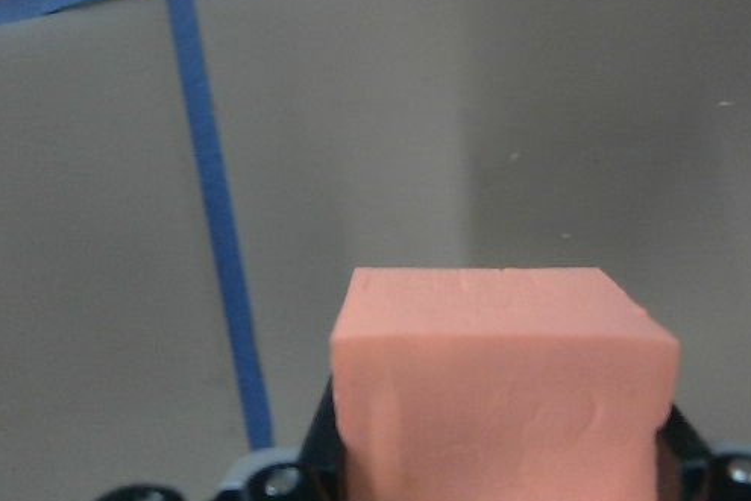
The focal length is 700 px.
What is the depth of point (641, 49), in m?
0.25
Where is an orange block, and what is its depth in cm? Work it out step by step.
Position in the image: (498, 389)
Endpoints: (334, 390), (672, 390)
Size in the image = 672 - 334 = 338 px
Actual size ≈ 6.2 cm
Distance = focal length × actual size / size in the image = 700 × 6.2 / 338 = 12.8 cm
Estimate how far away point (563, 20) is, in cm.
24.7
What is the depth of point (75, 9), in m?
0.26
